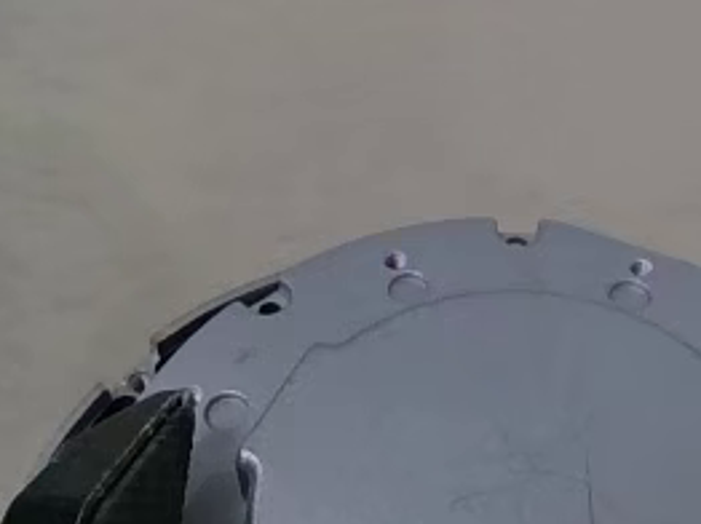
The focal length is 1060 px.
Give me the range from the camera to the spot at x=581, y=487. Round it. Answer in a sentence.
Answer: I'd say 9 cm.
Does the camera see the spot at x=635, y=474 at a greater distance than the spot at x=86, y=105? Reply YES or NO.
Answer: NO
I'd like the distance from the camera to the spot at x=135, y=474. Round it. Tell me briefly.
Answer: 9 cm or so.
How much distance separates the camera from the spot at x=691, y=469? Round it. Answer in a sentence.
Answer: The spot at x=691, y=469 sits about 10 cm away.
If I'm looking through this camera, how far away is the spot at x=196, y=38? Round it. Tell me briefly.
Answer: Looks like 19 cm.
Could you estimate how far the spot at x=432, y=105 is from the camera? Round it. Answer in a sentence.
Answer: Its depth is about 18 cm.
